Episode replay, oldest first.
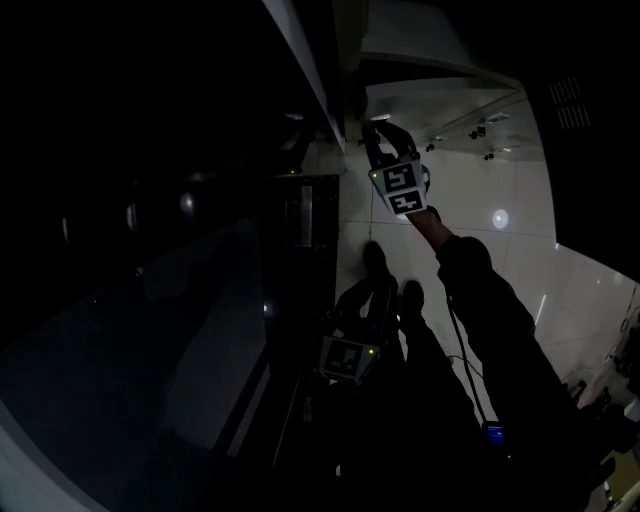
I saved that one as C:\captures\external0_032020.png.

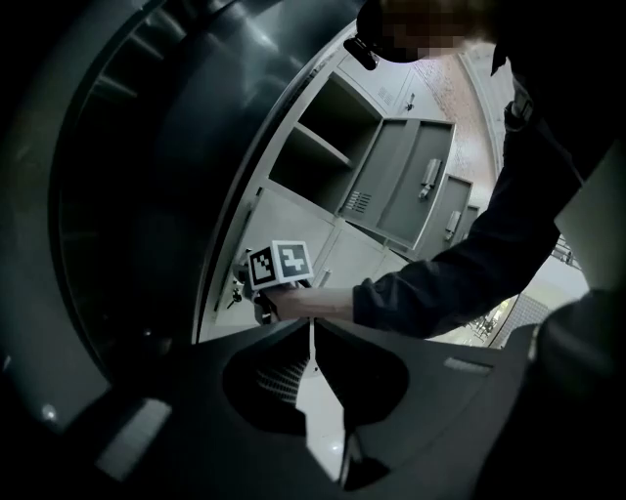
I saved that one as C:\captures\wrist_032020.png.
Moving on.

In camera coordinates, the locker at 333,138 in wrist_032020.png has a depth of 593 mm.
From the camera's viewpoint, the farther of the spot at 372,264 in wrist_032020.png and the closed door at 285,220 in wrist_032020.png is the spot at 372,264 in wrist_032020.png.
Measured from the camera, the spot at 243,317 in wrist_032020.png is 484 mm away.
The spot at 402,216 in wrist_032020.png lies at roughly 338 mm from the camera.
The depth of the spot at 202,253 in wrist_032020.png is 215 mm.
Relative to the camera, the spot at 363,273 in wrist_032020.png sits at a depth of 626 mm.
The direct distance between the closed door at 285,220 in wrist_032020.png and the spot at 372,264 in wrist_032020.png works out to 428 mm.
